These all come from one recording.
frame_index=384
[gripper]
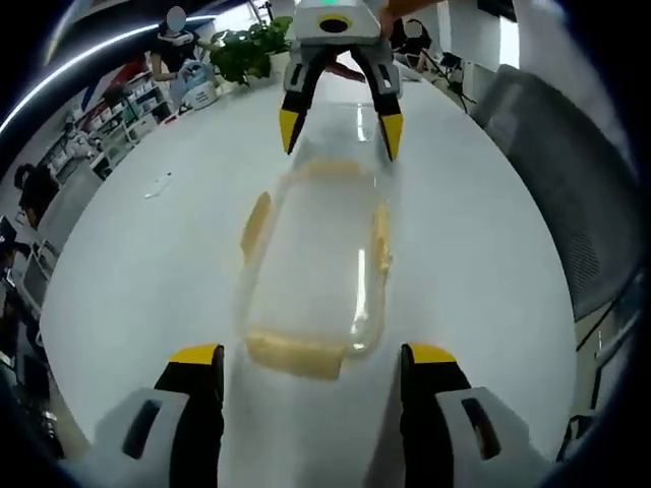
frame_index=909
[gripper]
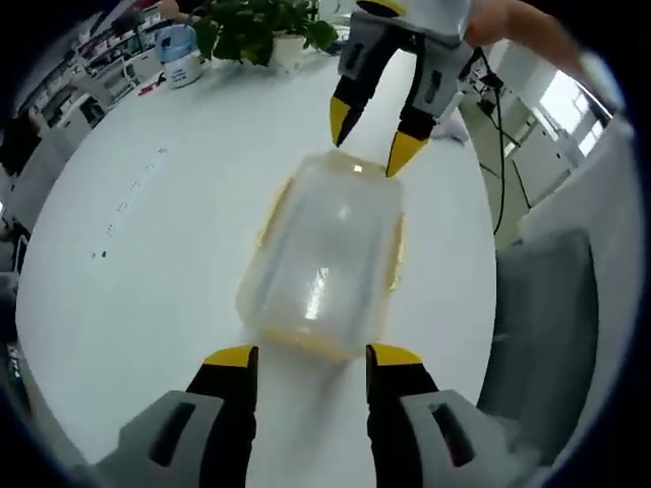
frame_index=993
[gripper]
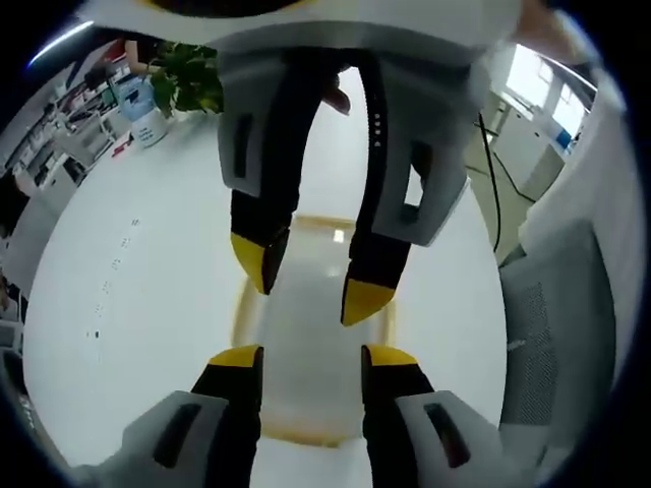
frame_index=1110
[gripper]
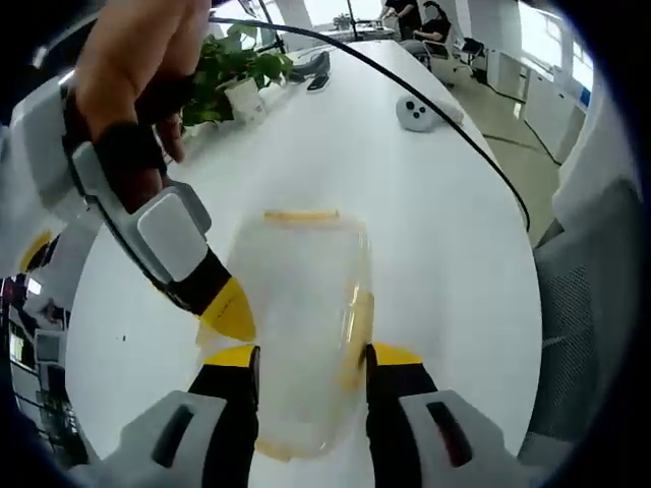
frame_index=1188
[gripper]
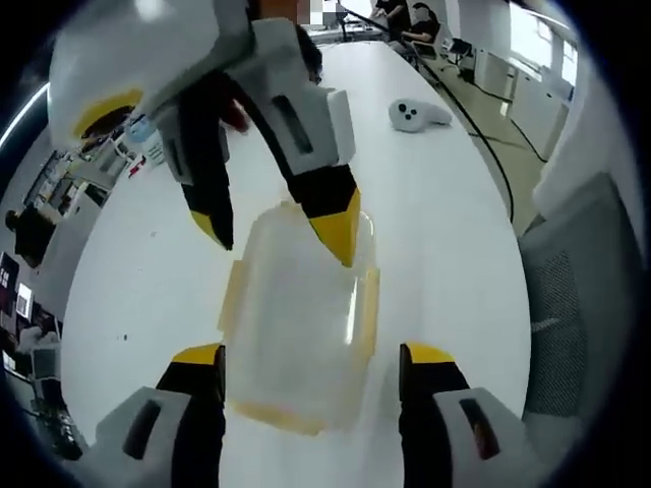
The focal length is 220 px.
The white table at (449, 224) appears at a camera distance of 23.2 cm.
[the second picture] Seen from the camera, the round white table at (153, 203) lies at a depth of 24.4 cm.
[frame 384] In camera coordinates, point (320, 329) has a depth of 14.0 cm.
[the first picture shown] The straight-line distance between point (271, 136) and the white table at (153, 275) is 26.7 cm.
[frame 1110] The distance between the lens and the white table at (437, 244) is 20.3 cm.
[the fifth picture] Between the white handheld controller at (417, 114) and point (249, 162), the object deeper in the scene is point (249, 162).
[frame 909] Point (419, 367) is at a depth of 7.6 cm.
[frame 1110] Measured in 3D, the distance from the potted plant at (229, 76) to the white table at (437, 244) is 52.4 cm.
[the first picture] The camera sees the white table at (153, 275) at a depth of 18.9 cm.
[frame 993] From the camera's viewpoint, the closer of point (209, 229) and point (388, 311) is point (388, 311).
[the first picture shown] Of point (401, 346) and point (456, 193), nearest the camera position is point (401, 346).
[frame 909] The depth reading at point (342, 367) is 19.3 cm.
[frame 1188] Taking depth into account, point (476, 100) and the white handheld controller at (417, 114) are 286.7 cm apart.
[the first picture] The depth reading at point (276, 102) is 42.9 cm.
